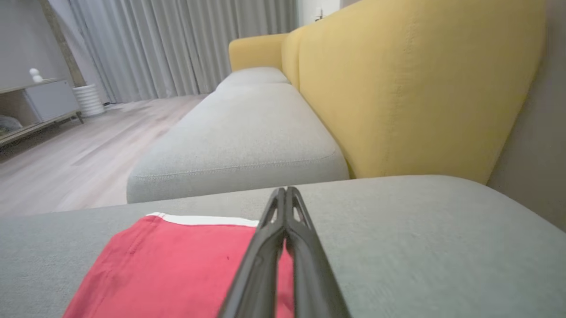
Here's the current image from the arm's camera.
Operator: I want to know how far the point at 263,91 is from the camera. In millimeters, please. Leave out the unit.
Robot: 1092
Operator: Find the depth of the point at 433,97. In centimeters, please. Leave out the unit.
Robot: 38.7
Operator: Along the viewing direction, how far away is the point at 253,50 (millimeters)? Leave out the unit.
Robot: 2417
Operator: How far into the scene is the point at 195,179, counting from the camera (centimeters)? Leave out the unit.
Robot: 50.5
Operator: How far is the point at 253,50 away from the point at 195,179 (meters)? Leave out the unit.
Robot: 2.389
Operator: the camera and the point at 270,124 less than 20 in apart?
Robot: no
